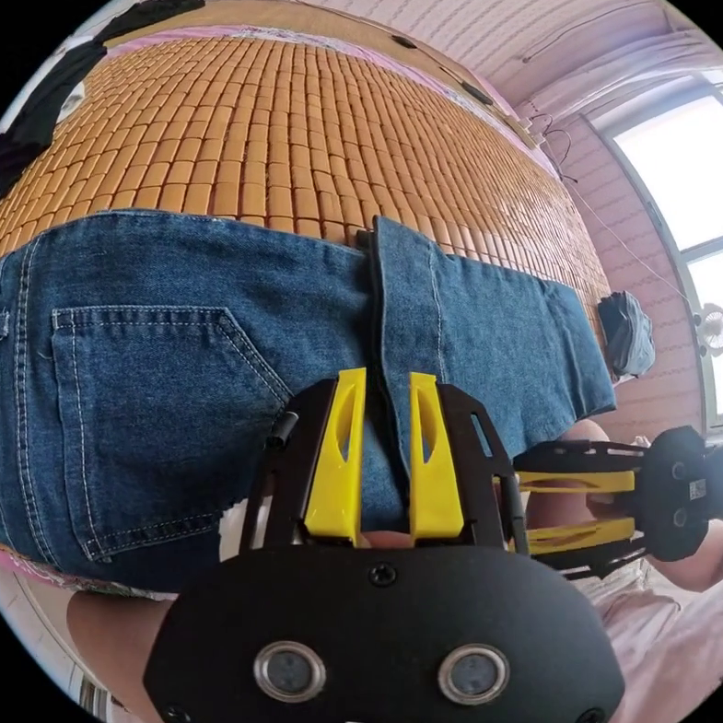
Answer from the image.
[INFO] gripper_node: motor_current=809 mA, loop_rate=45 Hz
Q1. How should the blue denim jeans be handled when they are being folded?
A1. Grip the fabric firmly near an edge, fold it over slowly, and smooth out any creases.

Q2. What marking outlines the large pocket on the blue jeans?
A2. Pale lines of stitching

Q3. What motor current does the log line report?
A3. The log line reports a motor current of 809 mA.

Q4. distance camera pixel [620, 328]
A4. Roughly 47.6cm from the viewpoint.

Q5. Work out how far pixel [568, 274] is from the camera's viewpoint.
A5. 50.1cm, roughly.

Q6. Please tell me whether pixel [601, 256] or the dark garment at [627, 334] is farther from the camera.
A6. Pixel [601, 256] is farther.

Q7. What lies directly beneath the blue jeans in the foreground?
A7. An orange mat of small tiles

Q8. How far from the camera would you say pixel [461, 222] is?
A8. 33.0cm from the camera.

